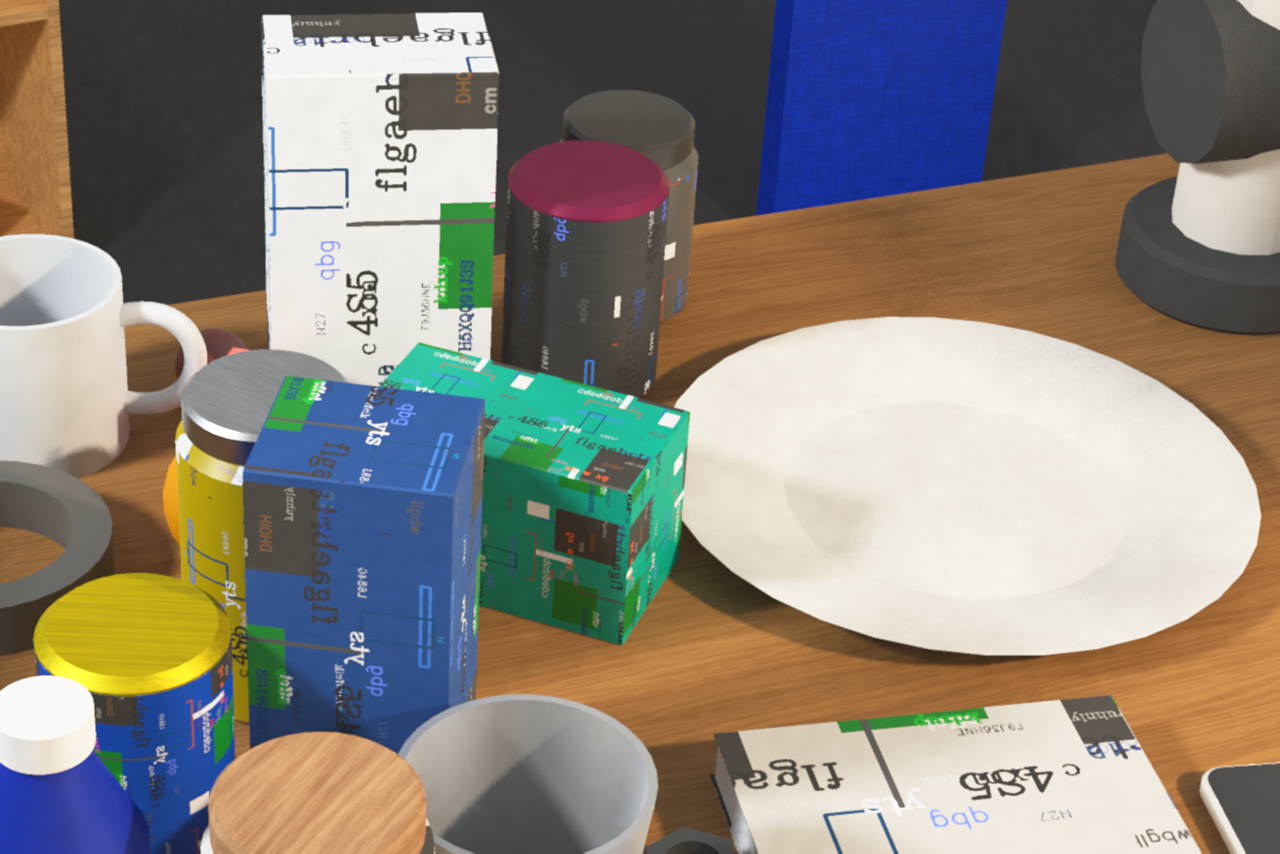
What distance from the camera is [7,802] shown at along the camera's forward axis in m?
0.804

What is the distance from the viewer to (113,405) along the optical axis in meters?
1.203

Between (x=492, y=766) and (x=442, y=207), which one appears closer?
(x=492, y=766)

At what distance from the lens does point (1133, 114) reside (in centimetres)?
322.8

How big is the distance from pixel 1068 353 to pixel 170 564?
0.446 metres

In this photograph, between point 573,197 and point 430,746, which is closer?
point 430,746

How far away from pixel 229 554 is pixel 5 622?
0.412 feet

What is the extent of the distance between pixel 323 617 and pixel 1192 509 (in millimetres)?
458

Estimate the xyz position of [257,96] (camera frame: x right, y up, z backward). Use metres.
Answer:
(-0.442, 0.382, -3.135)

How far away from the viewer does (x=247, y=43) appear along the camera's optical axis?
3.251 m

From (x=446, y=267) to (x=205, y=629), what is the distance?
1.063ft

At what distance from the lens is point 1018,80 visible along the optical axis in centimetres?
328.8

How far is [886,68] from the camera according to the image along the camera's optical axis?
2.831m

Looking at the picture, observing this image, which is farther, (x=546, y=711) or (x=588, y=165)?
(x=588, y=165)

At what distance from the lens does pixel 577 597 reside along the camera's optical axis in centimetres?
111.8

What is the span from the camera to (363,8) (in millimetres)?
3353

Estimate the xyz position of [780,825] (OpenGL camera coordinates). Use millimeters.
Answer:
(52, -147, -1003)
